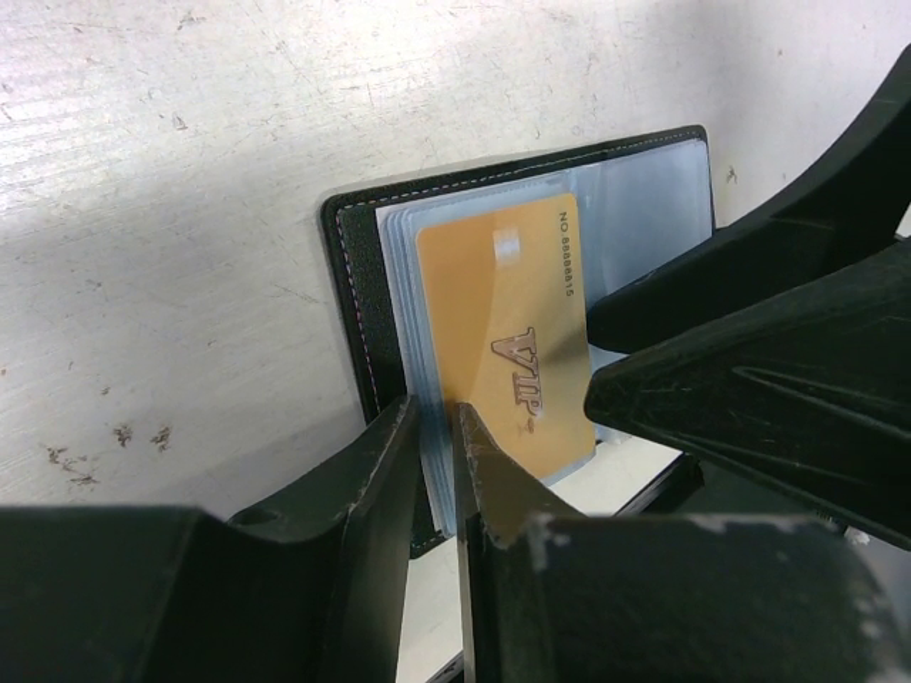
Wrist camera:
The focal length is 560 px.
The card holder at x=641, y=226 would linger in the frame longest under a pan in which direction, left or right?
right
Suppose the card holder at x=641, y=226 gets bumped rightward in the photo. Does that move it toward the centre?
no
